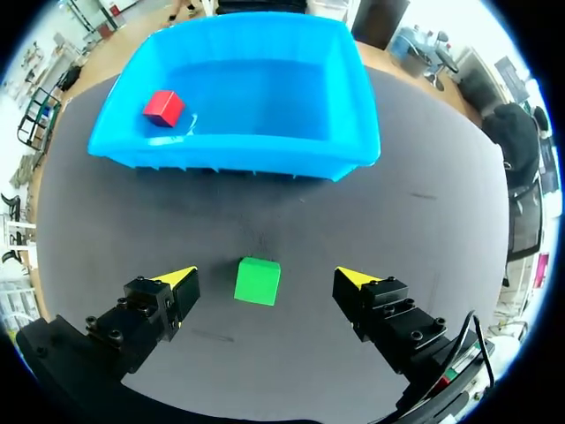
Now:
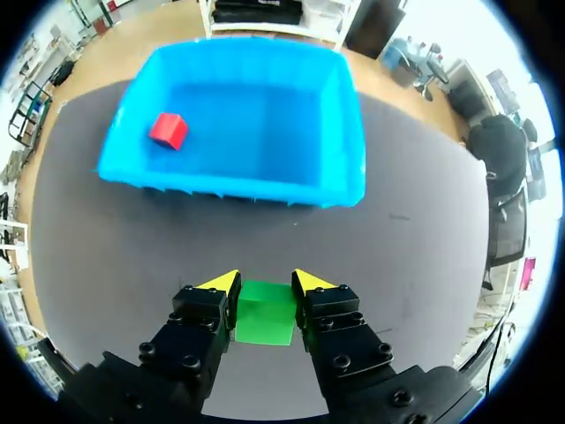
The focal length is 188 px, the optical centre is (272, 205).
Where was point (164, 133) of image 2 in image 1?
[157, 109]
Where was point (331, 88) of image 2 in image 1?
[334, 56]
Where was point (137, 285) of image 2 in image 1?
[130, 274]
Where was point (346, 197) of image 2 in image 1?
[360, 151]
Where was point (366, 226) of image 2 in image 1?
[385, 203]
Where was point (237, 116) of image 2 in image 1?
[236, 90]
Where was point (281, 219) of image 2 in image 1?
[286, 194]
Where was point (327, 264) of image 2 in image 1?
[341, 248]
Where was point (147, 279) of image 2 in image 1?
[141, 267]
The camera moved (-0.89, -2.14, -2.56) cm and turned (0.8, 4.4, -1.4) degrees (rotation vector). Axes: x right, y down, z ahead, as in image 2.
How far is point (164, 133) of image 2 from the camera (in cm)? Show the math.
Match in image 1: (157, 109)
Lens distortion: too large to triangulate
Depth ≈ 16.0 cm
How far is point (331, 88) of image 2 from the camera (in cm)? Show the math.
Match in image 1: (334, 56)
Lens distortion: too large to triangulate
Depth ≈ 17.4 cm
